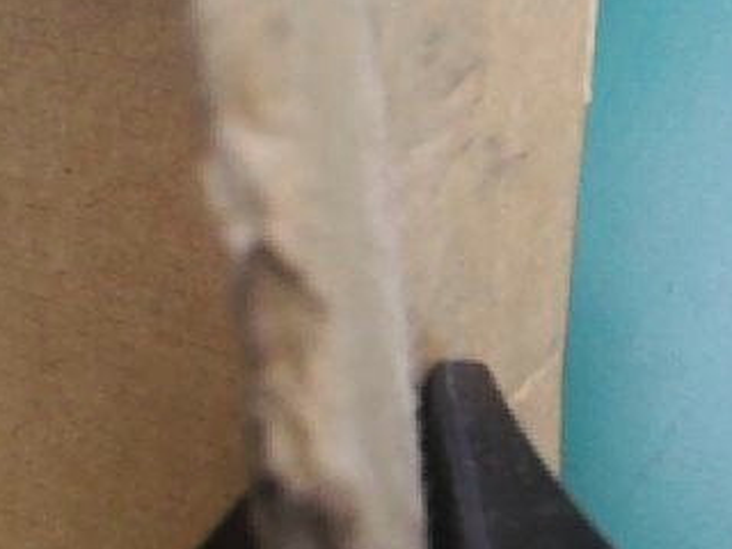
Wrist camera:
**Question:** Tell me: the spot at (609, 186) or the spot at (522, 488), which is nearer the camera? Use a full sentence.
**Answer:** Weighing the spot at (609, 186) against the spot at (522, 488) for camera distance, the nearer is the spot at (522, 488).

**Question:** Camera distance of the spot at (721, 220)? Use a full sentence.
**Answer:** From the lens, the spot at (721, 220) is about 32 cm away.

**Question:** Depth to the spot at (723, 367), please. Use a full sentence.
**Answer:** Seen from the camera, the spot at (723, 367) lies at a depth of 31 cm.

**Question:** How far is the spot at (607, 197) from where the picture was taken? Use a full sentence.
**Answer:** By my estimate, the spot at (607, 197) is 33 cm from the camera.

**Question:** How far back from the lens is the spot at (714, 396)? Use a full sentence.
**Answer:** By my estimate, the spot at (714, 396) is 31 cm from the camera.

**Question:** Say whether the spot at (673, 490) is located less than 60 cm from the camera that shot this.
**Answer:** Yes.

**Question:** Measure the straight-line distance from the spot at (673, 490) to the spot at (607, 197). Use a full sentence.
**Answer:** Between the spot at (673, 490) and the spot at (607, 197), the distance is 8 cm.

